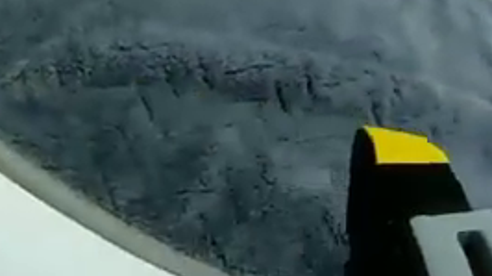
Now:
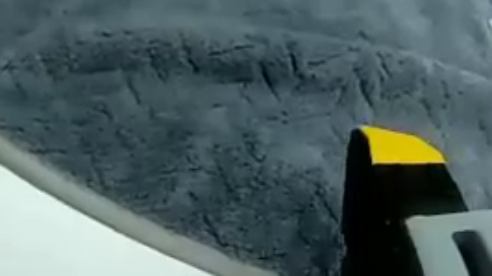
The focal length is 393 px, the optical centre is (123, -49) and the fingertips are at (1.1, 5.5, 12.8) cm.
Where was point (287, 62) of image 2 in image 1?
[303, 82]
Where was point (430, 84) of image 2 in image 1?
[440, 109]
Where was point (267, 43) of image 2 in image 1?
[284, 63]
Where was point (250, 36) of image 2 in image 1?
[267, 54]
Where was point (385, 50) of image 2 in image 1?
[399, 74]
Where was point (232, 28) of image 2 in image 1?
[249, 45]
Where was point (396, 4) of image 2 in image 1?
[410, 24]
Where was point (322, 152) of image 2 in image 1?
[331, 176]
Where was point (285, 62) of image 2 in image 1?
[301, 82]
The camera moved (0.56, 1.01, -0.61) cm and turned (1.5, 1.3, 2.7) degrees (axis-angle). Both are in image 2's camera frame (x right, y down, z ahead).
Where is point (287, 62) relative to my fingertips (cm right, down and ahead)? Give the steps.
Match in image 1: (303, 82)
Lens distortion: too large to triangulate
Depth ≈ 17.4 cm
Right of the camera ≈ 8.0 cm
Down from the camera ≈ 5.4 cm
From the fingertips = (right, down, depth) − fingertips = (8.0, 5.4, 17.4) − (1.1, 5.5, 12.8) = (6.9, -0.1, 4.6) cm
Between the fingers? no
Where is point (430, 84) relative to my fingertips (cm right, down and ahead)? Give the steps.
Match in image 1: (440, 109)
Lens distortion: too large to triangulate
Depth ≈ 15.9 cm
Right of the camera ≈ 17.1 cm
Down from the camera ≈ 7.4 cm
From the fingertips = (right, down, depth) − fingertips = (17.1, 7.4, 15.9) − (1.1, 5.5, 12.8) = (16.0, 1.9, 3.1) cm
Between the fingers? no
